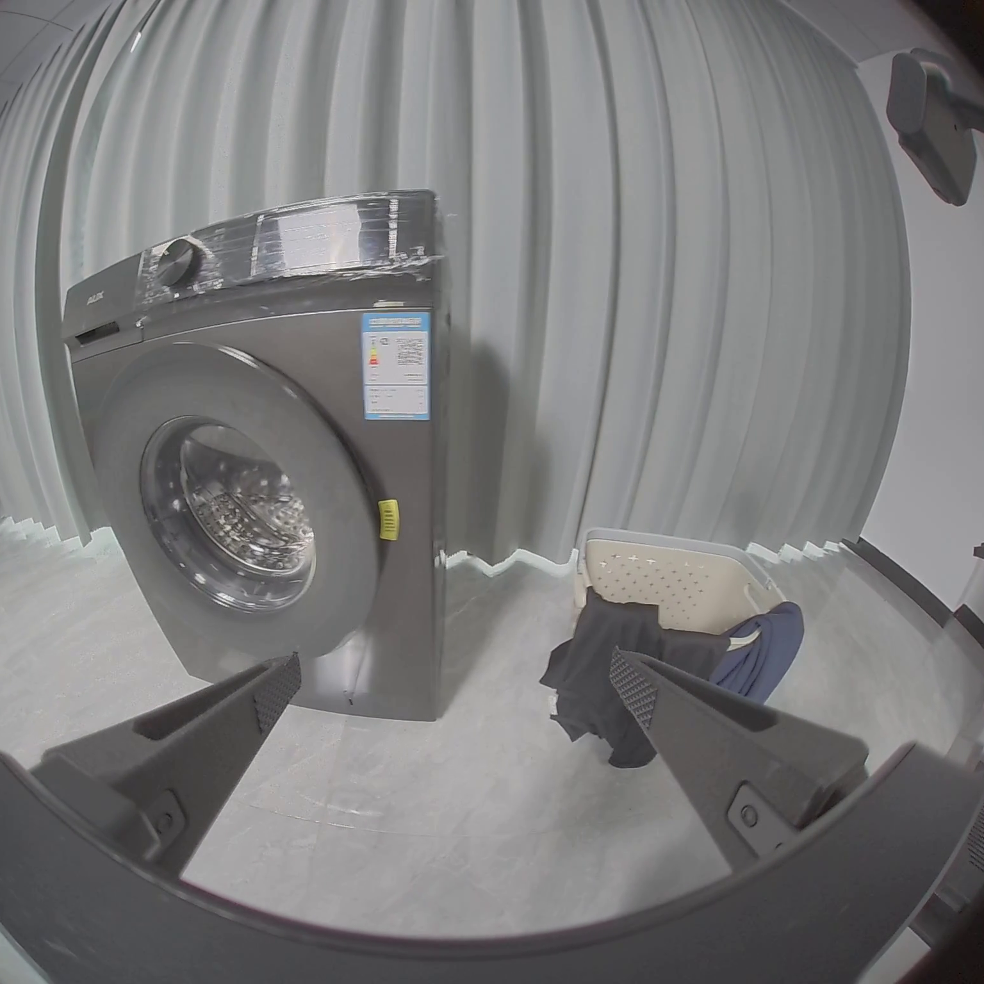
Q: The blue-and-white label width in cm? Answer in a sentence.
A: The real-world width of the blue-and-white label is close to 6.8 centimetres.
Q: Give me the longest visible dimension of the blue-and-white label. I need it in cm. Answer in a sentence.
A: The longest side of the blue-and-white label is approximately 11.1 centimetres.
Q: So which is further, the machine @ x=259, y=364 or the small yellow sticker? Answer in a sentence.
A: Checking the machine @ x=259, y=364 against the small yellow sticker, the farther from the camera turns out to be the small yellow sticker.
